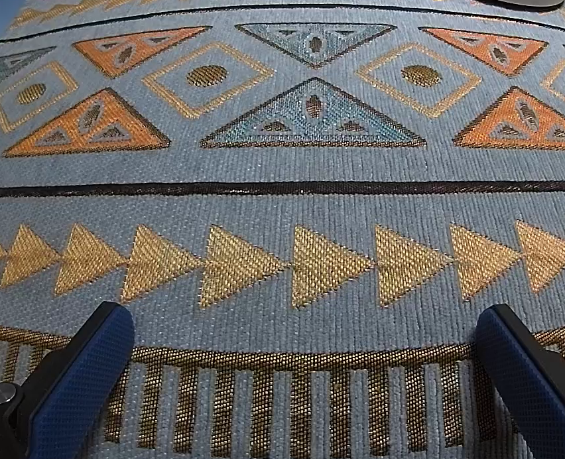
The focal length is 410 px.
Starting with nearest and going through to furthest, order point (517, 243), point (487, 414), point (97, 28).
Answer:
point (487, 414) → point (517, 243) → point (97, 28)

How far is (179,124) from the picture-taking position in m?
0.156

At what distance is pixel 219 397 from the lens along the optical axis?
10.4 centimetres

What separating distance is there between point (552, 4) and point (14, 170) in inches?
13.04

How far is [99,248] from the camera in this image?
12.8 centimetres

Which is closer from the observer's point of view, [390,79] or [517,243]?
[517,243]

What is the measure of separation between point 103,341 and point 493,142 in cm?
15.4

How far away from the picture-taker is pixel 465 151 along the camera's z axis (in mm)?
144

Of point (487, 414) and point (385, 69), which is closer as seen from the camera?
point (487, 414)

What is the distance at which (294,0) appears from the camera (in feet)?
0.672

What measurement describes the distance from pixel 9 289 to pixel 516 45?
0.870 feet

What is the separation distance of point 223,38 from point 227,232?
112mm

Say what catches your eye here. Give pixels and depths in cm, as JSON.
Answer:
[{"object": "blue patterned mat", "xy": [306, 205], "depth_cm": 13.5}]

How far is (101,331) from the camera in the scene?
0.095 m

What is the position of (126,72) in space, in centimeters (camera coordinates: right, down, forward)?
(-7.6, -7.4, 17.7)

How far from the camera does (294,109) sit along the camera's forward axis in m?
0.158

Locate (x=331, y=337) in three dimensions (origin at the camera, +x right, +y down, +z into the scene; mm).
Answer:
(13, 31, 111)

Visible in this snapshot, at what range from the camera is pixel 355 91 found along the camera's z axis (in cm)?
16.3
